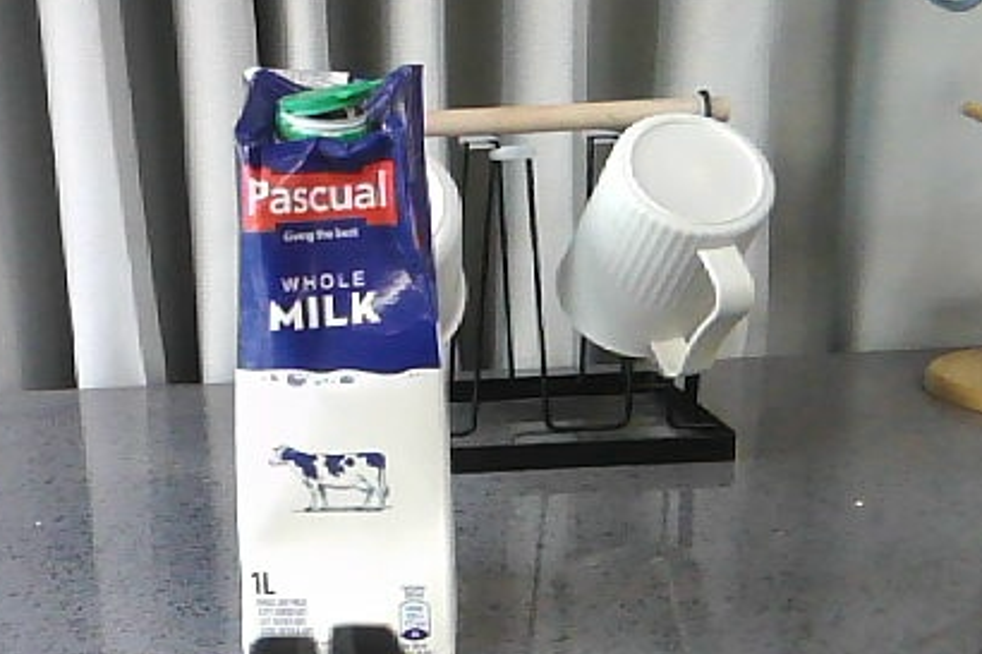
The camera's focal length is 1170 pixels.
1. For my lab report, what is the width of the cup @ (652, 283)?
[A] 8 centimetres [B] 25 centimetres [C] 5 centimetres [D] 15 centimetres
A
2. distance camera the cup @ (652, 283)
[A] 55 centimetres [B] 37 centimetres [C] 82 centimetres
A
